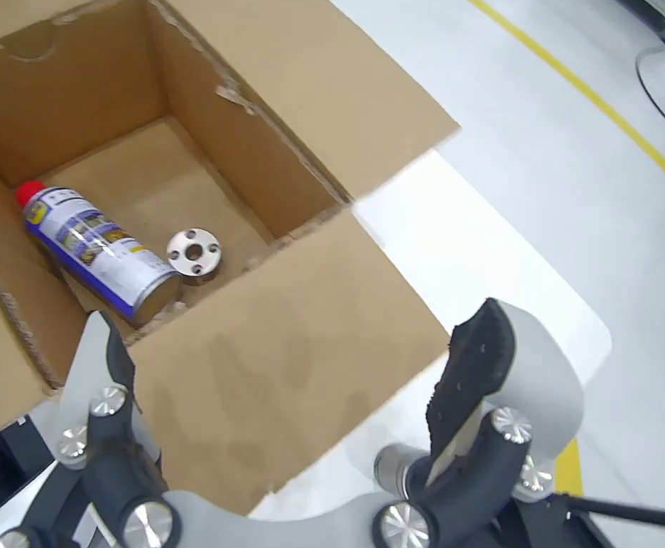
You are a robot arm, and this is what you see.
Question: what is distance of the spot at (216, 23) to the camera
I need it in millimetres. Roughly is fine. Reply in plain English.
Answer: Roughly 296 millimetres from the viewpoint.

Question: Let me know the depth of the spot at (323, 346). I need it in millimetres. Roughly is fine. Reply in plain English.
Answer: Looks like 217 millimetres.

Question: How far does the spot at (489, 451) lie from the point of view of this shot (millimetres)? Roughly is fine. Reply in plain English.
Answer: Roughly 68 millimetres.

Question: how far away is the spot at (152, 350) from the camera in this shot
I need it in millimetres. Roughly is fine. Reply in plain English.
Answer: Looks like 194 millimetres.

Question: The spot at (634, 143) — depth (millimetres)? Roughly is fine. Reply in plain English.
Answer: Around 1781 millimetres.

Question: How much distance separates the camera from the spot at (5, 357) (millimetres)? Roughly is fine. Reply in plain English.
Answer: The spot at (5, 357) sits about 168 millimetres away.

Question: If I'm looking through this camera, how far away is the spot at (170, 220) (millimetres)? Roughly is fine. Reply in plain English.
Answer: It's roughly 387 millimetres from the lens.

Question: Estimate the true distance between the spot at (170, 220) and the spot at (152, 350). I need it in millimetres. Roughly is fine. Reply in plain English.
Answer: Approximately 236 millimetres.

